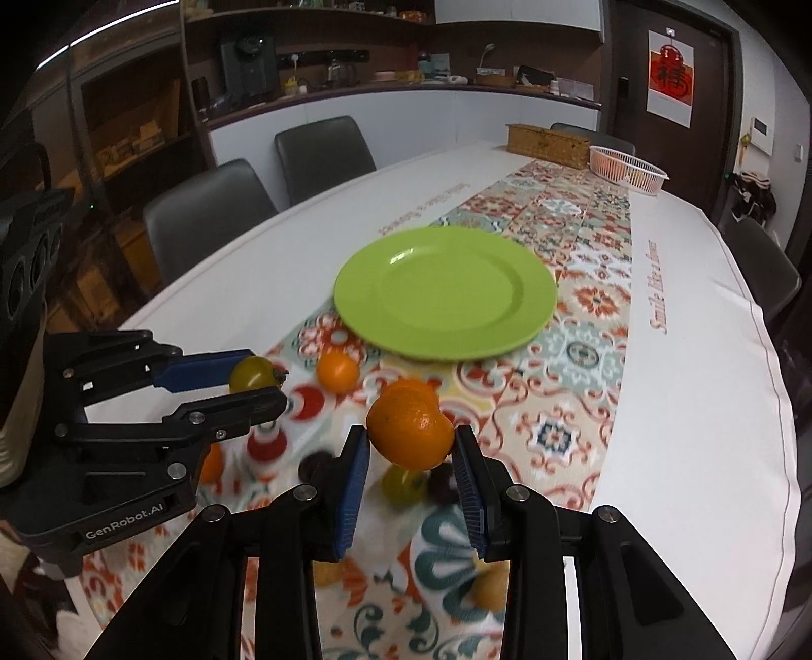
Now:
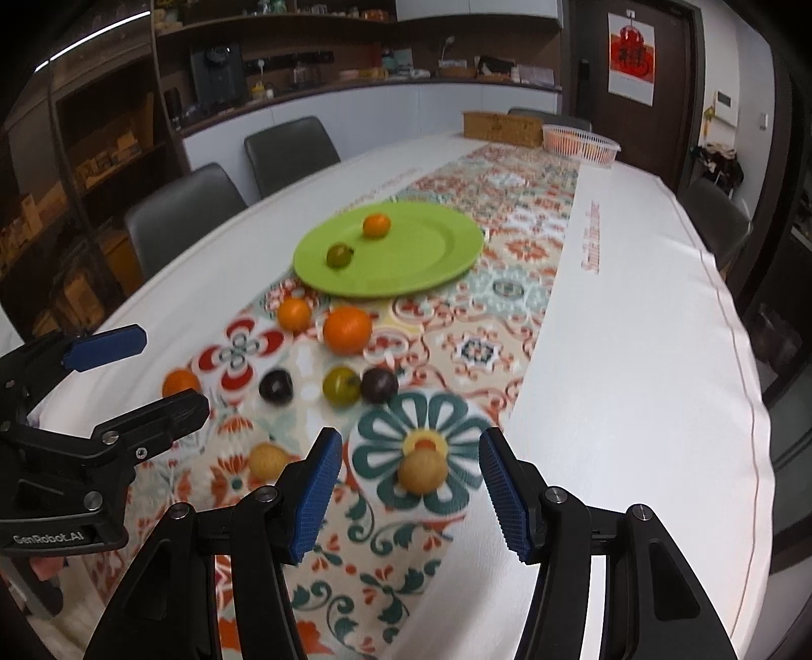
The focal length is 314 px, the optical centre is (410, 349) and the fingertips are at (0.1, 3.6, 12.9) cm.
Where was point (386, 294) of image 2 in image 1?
[452, 357]
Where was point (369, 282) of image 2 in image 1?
[428, 336]
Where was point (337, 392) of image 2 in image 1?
[400, 492]
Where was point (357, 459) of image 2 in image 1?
[420, 567]
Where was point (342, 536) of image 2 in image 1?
[402, 647]
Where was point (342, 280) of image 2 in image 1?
[396, 332]
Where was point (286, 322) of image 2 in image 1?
[329, 382]
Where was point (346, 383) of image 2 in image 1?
[412, 482]
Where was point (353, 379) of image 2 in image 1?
[421, 478]
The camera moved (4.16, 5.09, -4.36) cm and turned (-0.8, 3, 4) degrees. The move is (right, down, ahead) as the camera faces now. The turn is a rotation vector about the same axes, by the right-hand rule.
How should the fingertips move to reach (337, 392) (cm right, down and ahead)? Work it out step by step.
Same point in image 1: (400, 492)
Lens distortion: too large to triangulate
Depth by eye ≈ 20.8 cm
Right of the camera ≈ -5.0 cm
Down from the camera ≈ 2.9 cm
From the fingertips = (right, down, depth) - fingertips = (-5.0, 2.9, 20.8) - (0.1, 3.6, 12.9) = (-5.1, -0.7, 7.9) cm
Between the fingers? no
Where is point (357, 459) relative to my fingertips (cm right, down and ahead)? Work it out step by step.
Same point in image 1: (420, 567)
Lens distortion: too large to triangulate
Depth by eye ≈ 19.4 cm
Right of the camera ≈ -3.5 cm
Down from the camera ≈ 7.2 cm
From the fingertips = (right, down, depth) - fingertips = (-3.5, 7.2, 19.4) - (0.1, 3.6, 12.9) = (-3.6, 3.6, 6.5) cm
Between the fingers? no
